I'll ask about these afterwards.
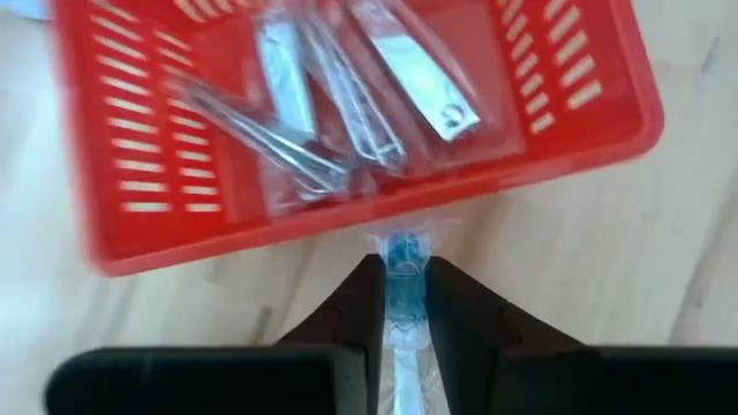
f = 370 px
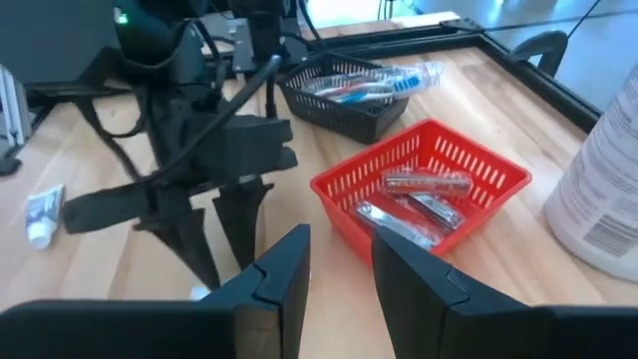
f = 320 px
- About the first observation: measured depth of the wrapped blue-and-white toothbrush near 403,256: 4 in
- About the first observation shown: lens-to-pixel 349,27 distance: 6 in
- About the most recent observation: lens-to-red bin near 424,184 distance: 12 in
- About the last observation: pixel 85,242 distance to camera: 12 in
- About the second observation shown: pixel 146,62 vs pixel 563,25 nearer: pixel 146,62
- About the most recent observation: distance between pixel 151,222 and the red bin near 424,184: 9 in
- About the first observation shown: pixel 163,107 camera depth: 5 in
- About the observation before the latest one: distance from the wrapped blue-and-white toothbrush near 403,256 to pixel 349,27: 4 in
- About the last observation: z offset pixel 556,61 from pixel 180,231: 11 in
